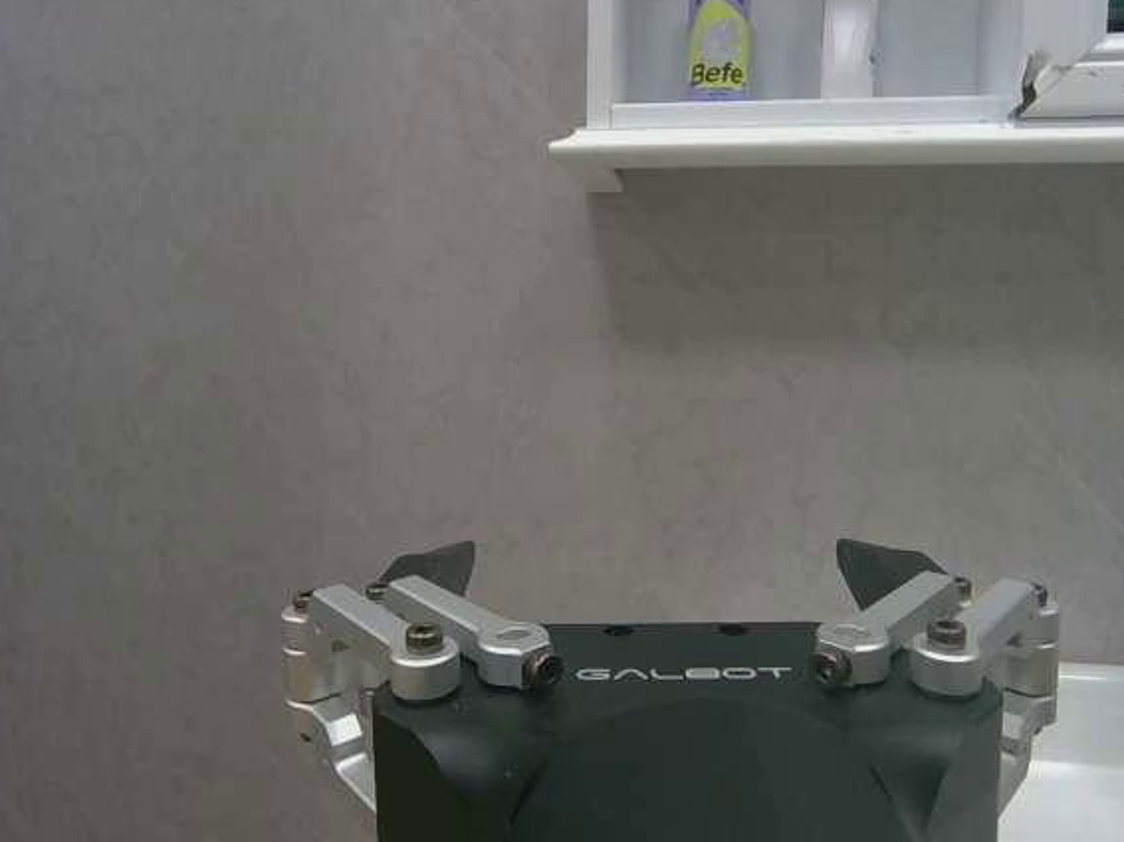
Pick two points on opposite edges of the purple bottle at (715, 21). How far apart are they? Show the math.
Real size ≈ 4.2 cm
Edges: (690, 21), (750, 21)
Size in the image = 750 - 690 = 60 px
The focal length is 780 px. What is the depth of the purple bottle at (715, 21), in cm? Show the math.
Depth = focal length × real size / size in the image = 780 × 4.2 / 60 = 54.6 cm
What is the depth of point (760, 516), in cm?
62.7
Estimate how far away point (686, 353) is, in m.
0.63
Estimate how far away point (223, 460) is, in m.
0.69
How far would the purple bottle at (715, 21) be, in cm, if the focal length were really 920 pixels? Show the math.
Depth = focal length × real size / size in the image = 920 × 4.2 / 60 = 64.4 cm
